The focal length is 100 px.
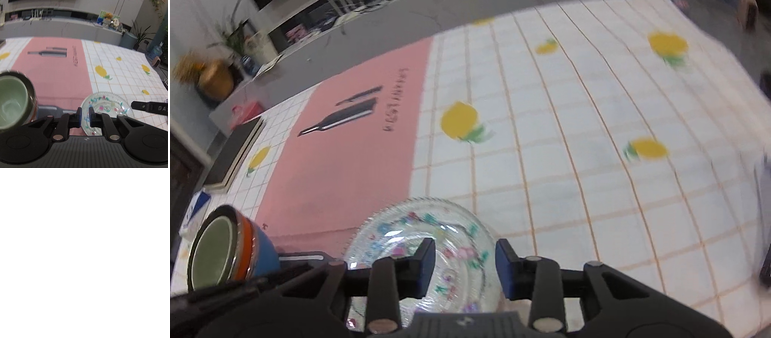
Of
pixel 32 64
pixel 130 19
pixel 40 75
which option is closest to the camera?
pixel 40 75

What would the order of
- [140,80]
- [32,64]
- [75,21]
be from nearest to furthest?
1. [32,64]
2. [140,80]
3. [75,21]

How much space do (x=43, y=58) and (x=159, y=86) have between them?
1.978 feet

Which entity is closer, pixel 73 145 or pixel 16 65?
pixel 73 145

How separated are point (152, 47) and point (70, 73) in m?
2.543

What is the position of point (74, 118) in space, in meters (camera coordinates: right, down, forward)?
(-0.011, 0.037, 0.101)

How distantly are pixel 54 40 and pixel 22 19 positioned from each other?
4.437ft

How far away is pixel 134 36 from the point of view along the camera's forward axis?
1.269 metres

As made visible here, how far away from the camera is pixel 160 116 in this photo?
0.923 ft

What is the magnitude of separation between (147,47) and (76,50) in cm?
233.6

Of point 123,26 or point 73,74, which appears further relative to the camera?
point 123,26

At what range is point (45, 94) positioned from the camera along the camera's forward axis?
0.803ft

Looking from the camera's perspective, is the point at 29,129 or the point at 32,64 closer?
the point at 29,129

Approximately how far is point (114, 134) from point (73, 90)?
0.222 m

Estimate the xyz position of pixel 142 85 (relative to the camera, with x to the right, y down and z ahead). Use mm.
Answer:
(271, 3, 385)

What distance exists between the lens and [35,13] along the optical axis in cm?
109.6

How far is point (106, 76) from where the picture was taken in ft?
1.164

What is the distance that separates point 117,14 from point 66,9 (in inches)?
35.35

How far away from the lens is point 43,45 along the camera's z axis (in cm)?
40.8

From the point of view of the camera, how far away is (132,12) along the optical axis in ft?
4.186

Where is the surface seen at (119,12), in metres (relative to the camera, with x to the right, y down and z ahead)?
(0.632, -1.304, 1.304)

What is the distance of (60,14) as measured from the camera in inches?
51.08

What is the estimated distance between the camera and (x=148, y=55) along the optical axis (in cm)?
199.6
